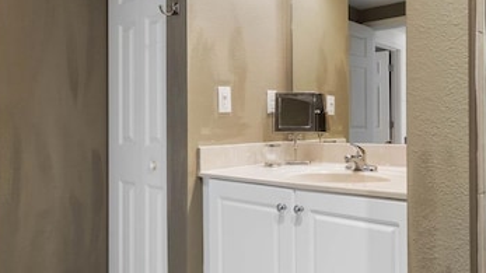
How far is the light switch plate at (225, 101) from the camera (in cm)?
184.1
